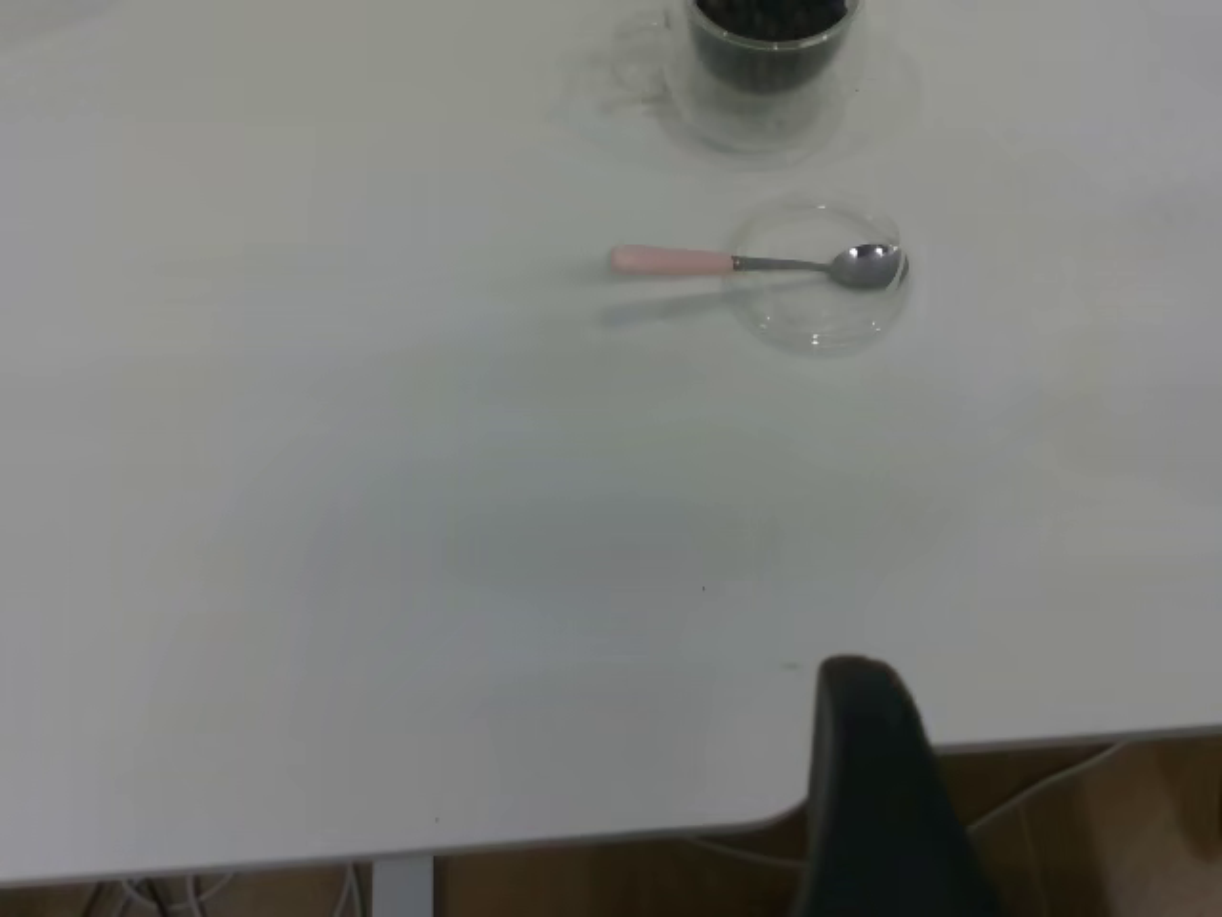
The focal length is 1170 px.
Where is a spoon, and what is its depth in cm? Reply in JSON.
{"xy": [871, 266], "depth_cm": 56.0}
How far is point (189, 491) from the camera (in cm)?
51.7
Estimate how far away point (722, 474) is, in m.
0.518
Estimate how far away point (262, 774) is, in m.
0.464
